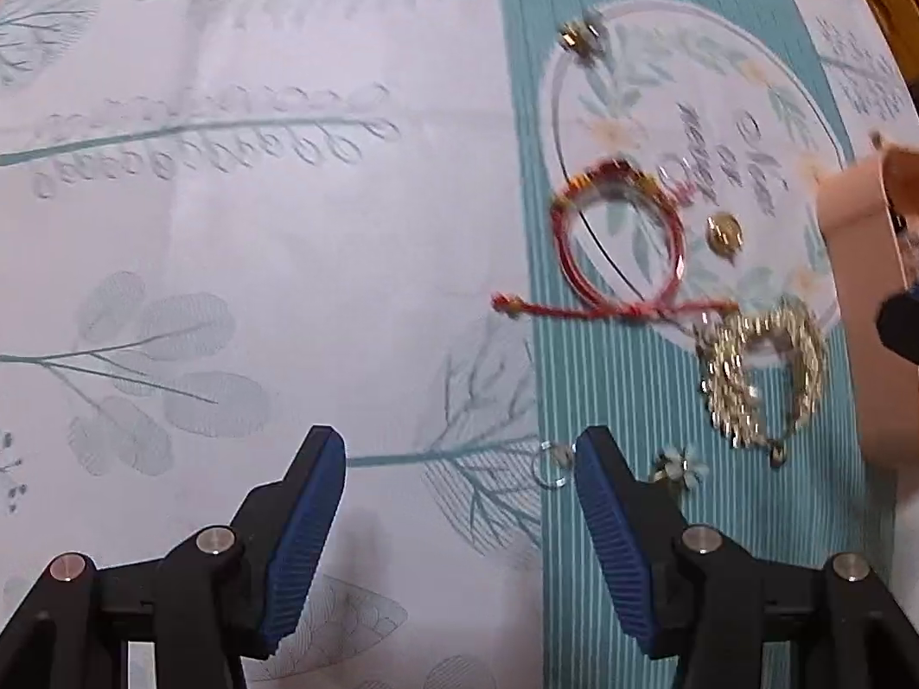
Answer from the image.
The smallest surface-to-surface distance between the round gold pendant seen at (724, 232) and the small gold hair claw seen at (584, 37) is 9.1 centimetres.
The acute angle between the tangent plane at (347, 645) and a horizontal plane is 0°.
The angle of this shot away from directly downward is 13°.
